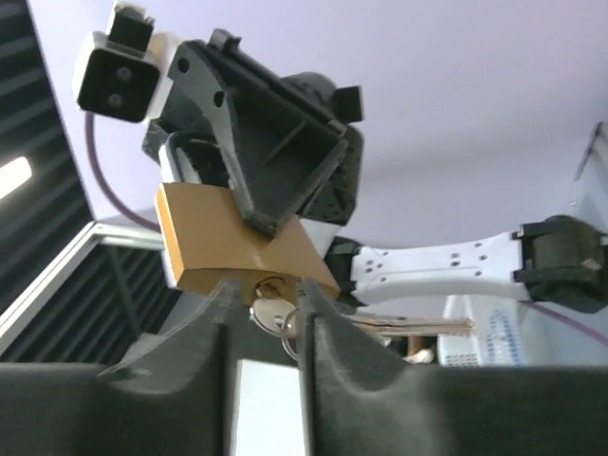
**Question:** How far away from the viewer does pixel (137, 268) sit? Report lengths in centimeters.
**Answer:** About 400.2 cm.

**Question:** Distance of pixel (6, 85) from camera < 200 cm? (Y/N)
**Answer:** N

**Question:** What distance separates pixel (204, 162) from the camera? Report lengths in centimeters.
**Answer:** Its depth is about 24.0 cm.

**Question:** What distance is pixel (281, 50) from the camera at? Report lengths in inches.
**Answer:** Roughly 27.8 in from the viewpoint.

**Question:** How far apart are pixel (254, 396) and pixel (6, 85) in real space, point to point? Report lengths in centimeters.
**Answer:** About 259.1 cm apart.

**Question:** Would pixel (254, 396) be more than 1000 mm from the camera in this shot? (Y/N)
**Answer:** Y

